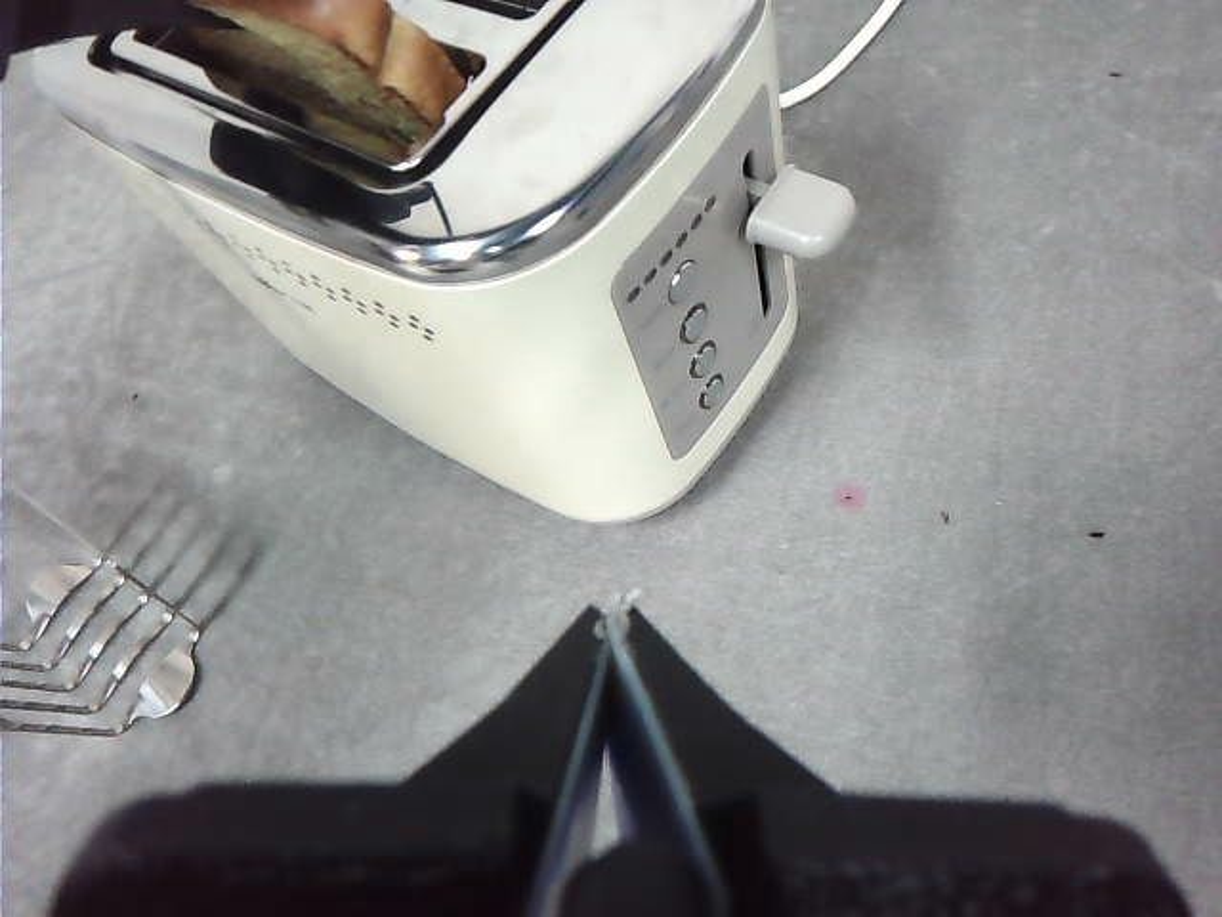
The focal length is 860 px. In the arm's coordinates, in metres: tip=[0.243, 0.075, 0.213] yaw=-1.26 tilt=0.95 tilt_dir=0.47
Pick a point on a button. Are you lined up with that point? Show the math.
Button: pixel (686, 281)
Going straight down, the gripper lands at: (749, 832)
Offset right in the image ≈ 0.003 m
Offset up in the image ≈ 0.138 m
Image right, in the arm's axes = (cos(yaw), sin(yaw)) = (cos(-1.26), sin(-1.26)) = (0.306, -0.952)
Image up, in the arm's axes = (-sin(yaw), cos(yaw)) = (0.952, 0.306)
Move = offset right × image right + offset up × image up = 0.003 × (0.306, -0.952) + 0.138 × (0.952, 0.306) = (0.132, 0.039) m
Goal = tip + move = (0.243, 0.075) + (0.132, 0.039) = (0.375, 0.114) m
Distance to move = √(0.132² + 0.039²) = 0.138 m
Lined up (within 0.02 m)? 0.138 ≥ 0.02, so no
